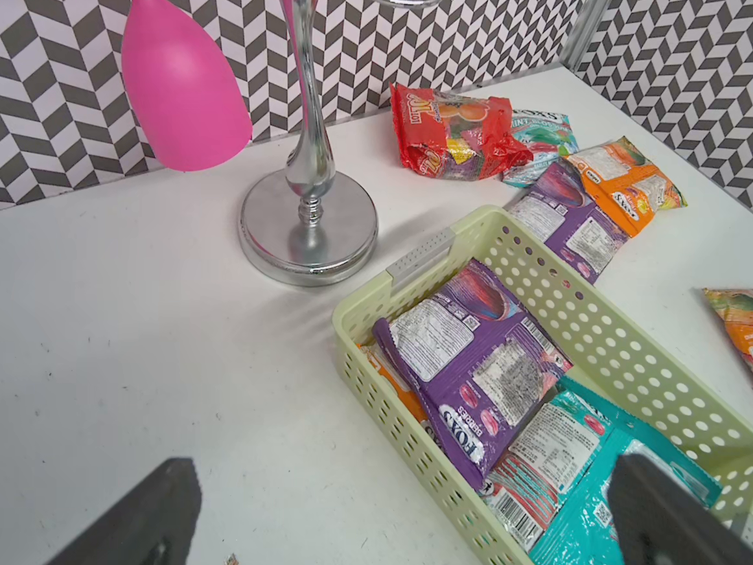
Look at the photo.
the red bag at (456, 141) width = 10.5 centimeters
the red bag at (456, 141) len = 17.0 centimeters
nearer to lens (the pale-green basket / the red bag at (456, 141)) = the pale-green basket
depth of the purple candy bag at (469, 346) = 36.9 centimeters
